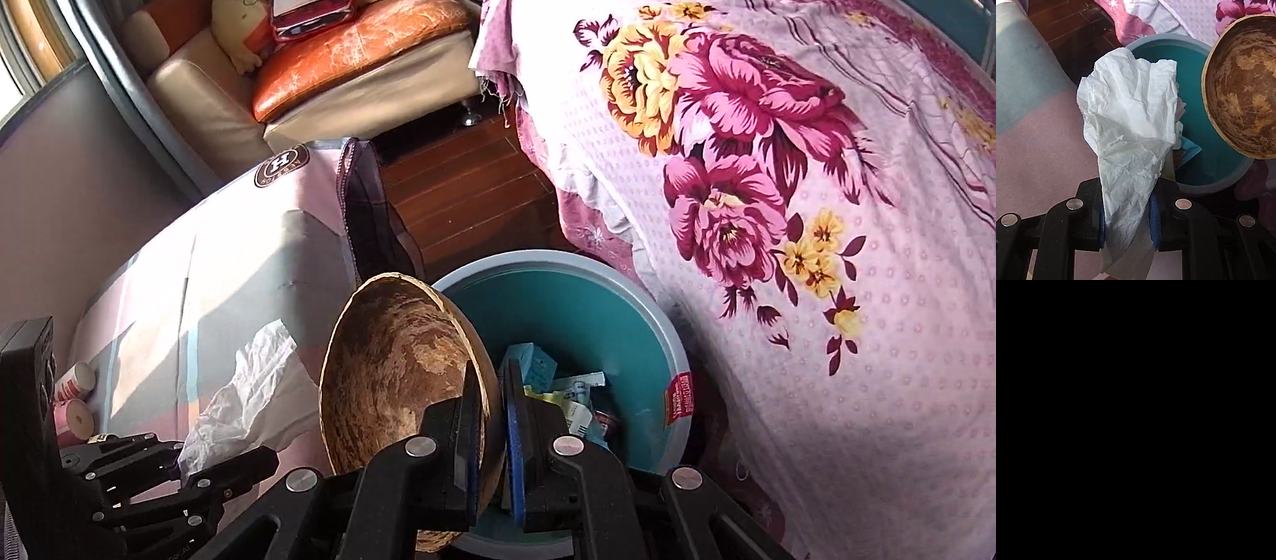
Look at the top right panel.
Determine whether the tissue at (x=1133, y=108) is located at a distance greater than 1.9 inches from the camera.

Yes

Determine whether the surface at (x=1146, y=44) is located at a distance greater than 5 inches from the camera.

Yes

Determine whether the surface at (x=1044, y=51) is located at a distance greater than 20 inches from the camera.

No

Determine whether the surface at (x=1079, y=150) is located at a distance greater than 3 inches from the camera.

Yes

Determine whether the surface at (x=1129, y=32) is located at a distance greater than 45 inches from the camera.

No

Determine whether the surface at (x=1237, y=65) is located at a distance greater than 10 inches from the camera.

No

